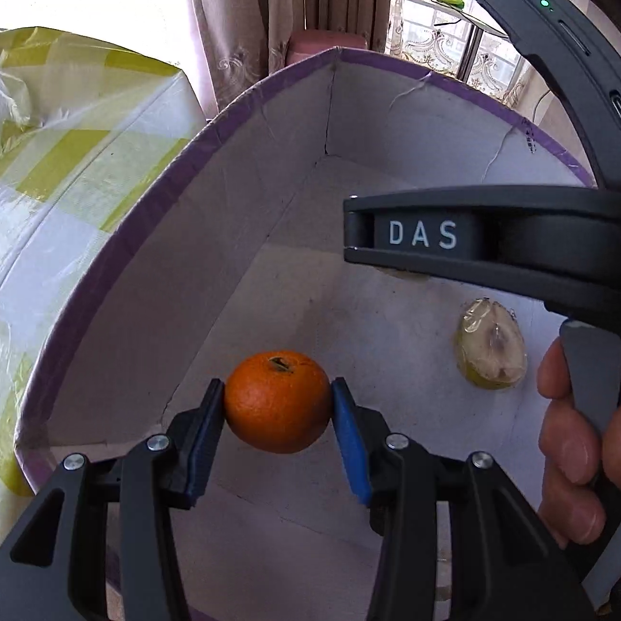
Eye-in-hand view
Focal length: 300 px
For my lab report, what is the width of the orange at x=279, y=400? -> 4.0 cm.
Depth estimate for the orange at x=279, y=400, please. -> 10.0 cm.
